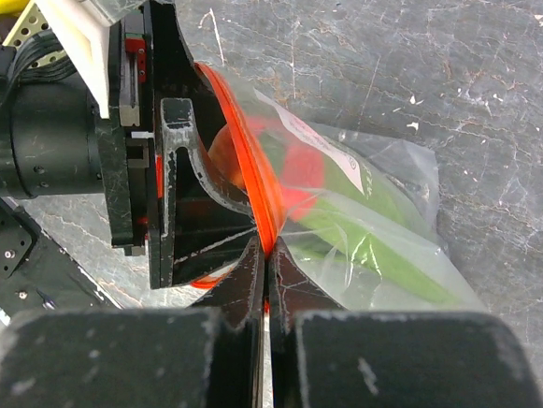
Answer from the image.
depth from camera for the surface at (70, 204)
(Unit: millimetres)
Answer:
Approx. 441 mm
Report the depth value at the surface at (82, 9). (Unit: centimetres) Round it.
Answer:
Approx. 10 cm
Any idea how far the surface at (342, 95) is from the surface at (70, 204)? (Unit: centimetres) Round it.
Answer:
Approx. 34 cm
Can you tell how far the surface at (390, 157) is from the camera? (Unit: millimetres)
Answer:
Approx. 356 mm
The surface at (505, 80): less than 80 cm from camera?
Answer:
Yes
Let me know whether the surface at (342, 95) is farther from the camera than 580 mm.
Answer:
No
